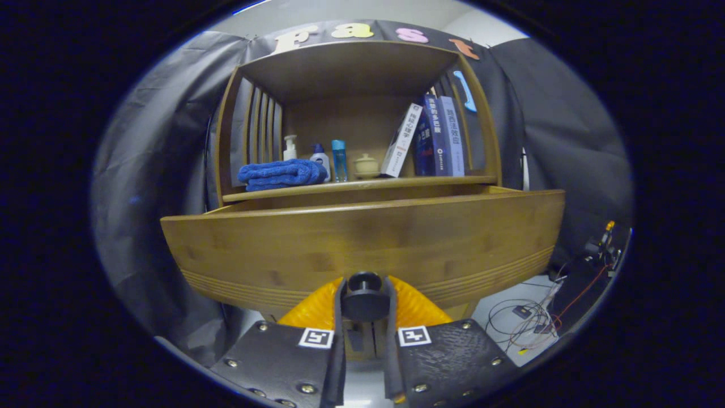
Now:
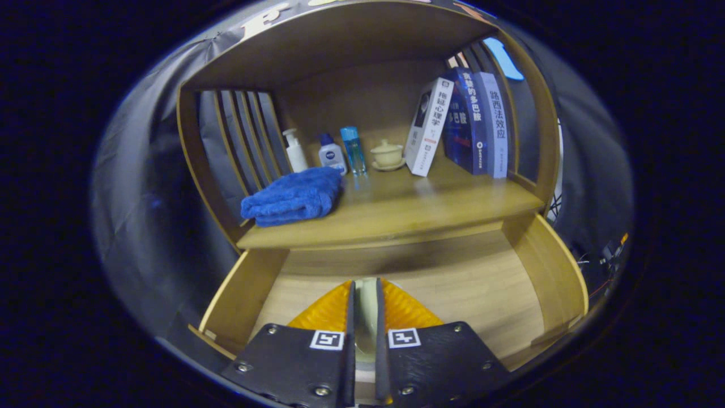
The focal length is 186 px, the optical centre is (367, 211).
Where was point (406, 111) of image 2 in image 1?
[386, 137]
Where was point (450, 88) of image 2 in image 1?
[419, 111]
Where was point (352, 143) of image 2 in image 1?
[339, 152]
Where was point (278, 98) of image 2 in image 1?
[286, 112]
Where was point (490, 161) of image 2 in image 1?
[449, 163]
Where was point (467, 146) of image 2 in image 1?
[430, 154]
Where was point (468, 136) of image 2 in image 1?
[431, 145]
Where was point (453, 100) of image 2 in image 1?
[420, 120]
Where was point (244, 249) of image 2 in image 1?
[229, 202]
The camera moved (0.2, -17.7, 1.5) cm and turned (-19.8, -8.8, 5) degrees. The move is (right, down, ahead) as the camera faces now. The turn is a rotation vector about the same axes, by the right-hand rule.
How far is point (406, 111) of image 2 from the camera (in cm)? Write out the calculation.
Match in image 1: (386, 137)
Lens distortion: too large to triangulate
Estimated depth ≈ 44.1 cm
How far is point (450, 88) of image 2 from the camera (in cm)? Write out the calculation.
Match in image 1: (419, 111)
Lens distortion: too large to triangulate
Estimated depth ≈ 25.5 cm
